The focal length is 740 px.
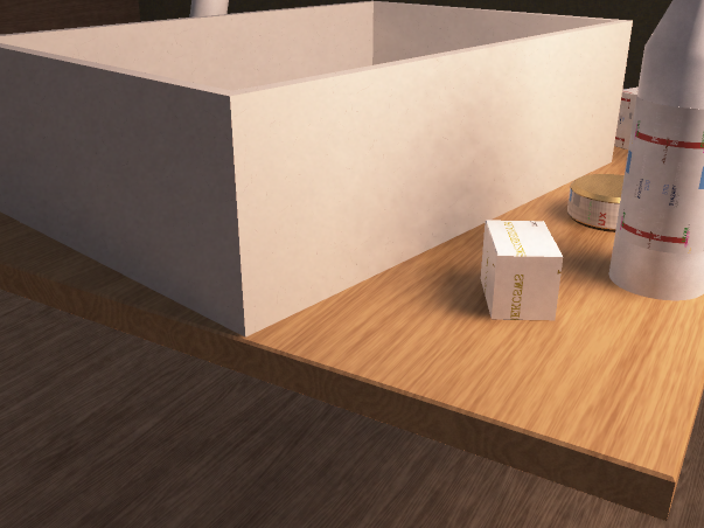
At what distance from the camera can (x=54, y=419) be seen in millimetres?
1649

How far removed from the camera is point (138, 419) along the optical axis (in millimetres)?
1649

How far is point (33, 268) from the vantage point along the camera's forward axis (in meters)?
0.635

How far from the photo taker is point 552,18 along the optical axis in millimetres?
915

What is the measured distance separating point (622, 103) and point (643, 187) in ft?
1.515

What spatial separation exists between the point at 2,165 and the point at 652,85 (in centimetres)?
58.8

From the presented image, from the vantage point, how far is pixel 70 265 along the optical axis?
0.639 m

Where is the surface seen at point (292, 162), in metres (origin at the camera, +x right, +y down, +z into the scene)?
(-0.041, -0.070, 0.514)

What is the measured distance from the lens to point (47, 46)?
2.474ft

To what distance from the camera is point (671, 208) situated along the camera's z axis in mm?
553

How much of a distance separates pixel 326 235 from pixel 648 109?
0.836 feet

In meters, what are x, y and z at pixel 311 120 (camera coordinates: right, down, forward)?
(-0.028, -0.099, 0.516)

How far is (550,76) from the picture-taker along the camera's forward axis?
754 millimetres

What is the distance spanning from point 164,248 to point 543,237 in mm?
288

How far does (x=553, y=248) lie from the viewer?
1.773 feet

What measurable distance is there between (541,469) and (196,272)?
27.5 cm

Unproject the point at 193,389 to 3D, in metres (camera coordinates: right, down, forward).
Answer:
(-0.377, 0.298, 1.759)

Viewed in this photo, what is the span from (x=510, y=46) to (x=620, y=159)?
335 millimetres
